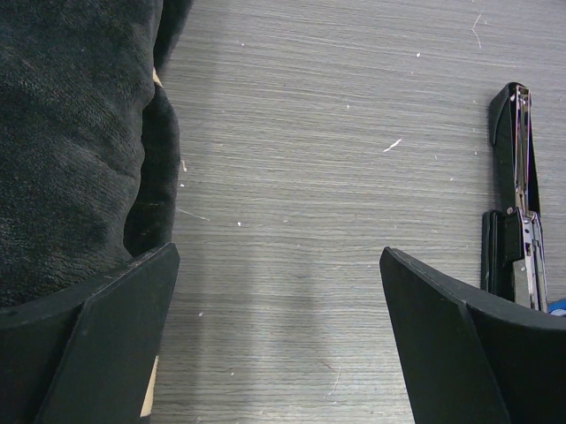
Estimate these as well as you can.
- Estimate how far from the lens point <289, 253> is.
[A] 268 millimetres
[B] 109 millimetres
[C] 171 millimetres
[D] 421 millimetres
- A
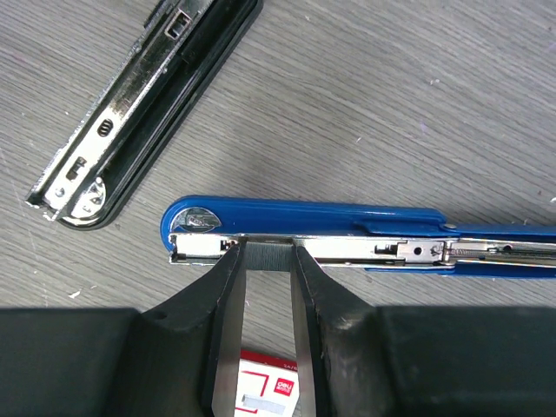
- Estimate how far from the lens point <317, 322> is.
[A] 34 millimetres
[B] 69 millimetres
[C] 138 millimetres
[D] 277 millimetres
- B
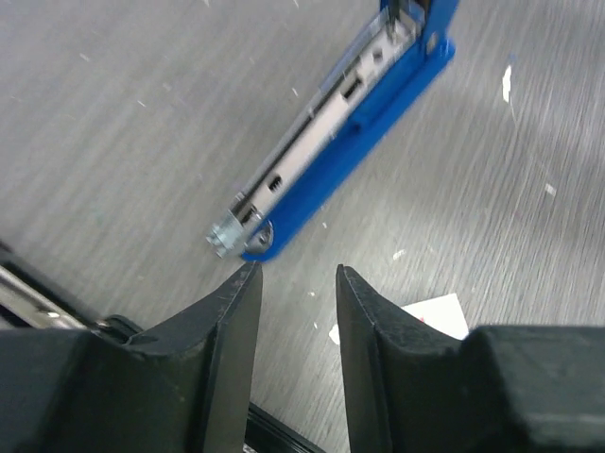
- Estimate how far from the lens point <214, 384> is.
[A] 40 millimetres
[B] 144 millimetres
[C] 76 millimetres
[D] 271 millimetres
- C
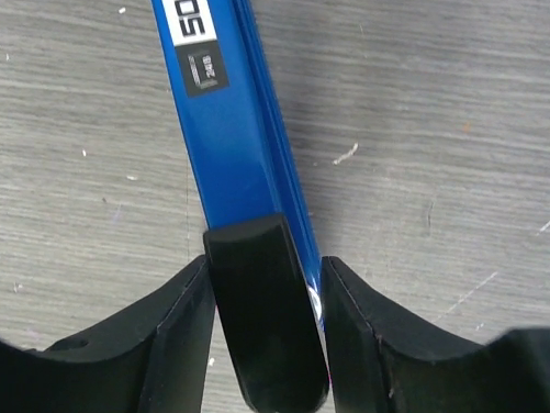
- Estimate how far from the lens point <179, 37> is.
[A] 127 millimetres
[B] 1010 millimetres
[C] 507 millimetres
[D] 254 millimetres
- A
